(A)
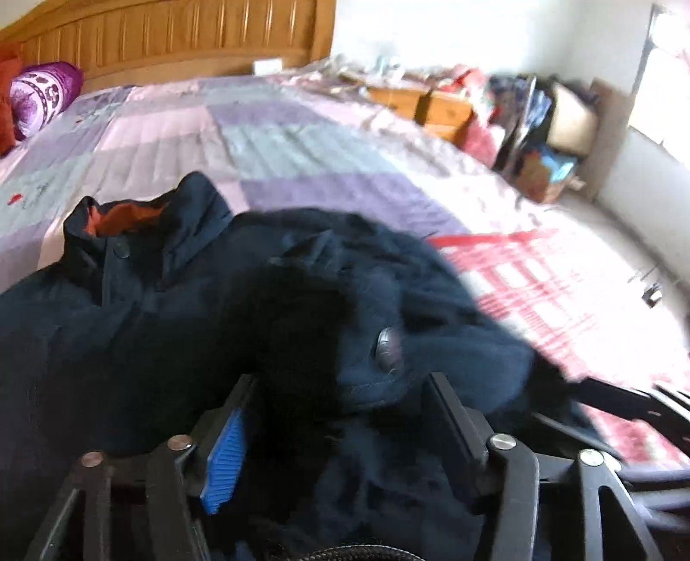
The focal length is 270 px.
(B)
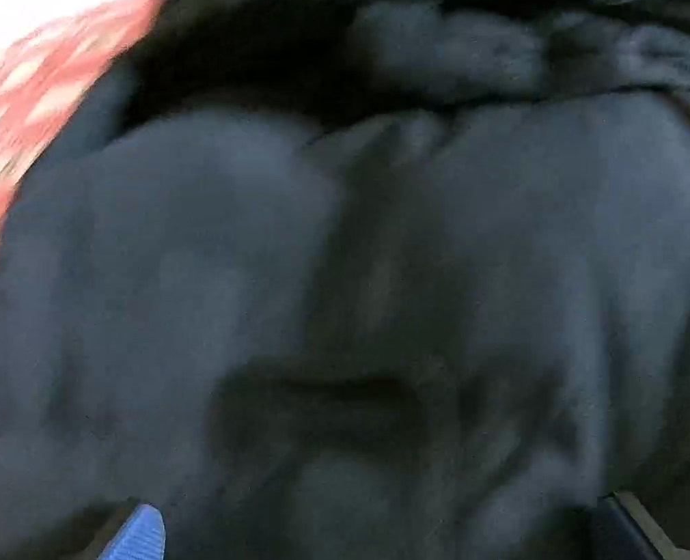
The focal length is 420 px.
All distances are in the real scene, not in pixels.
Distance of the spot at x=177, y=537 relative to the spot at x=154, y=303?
6.4 cm
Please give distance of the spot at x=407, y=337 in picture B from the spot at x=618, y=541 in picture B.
7.4 cm
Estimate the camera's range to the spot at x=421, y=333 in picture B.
10.7 cm
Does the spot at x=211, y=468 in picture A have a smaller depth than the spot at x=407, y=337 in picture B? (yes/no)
Yes
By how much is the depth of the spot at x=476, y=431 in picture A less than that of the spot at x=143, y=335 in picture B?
3.8 cm
